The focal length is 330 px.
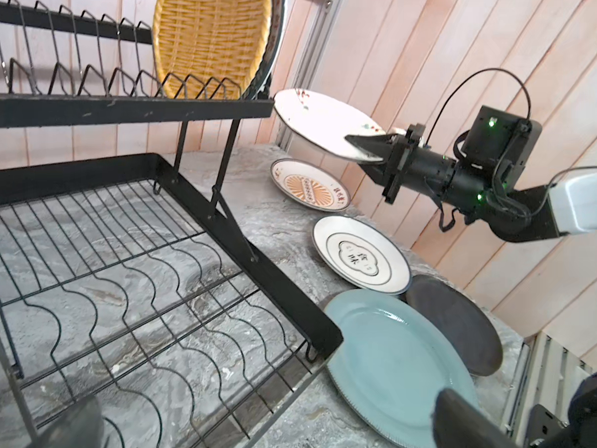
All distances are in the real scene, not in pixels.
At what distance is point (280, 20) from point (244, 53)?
4.7 cm

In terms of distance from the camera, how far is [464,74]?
71.0 centimetres

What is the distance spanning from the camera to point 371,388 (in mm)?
432

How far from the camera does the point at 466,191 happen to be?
0.458 m

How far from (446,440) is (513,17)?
771 millimetres

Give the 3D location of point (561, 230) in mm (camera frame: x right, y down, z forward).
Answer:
(279, 7, 387)

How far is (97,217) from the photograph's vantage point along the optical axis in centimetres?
47.1

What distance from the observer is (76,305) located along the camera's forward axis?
362 mm

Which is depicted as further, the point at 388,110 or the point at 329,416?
the point at 388,110

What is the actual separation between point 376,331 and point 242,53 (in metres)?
0.393

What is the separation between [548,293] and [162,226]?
73.4 centimetres

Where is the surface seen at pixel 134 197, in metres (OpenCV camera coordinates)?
(-0.276, -0.042, 0.537)

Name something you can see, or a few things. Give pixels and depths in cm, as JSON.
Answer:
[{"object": "orange sunburst plate", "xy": [309, 185], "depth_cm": 80.3}]

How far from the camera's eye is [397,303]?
0.555m

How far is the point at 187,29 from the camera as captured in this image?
0.384 m

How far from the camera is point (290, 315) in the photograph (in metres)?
0.441

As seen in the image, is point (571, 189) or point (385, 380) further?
point (385, 380)

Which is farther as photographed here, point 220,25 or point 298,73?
point 298,73
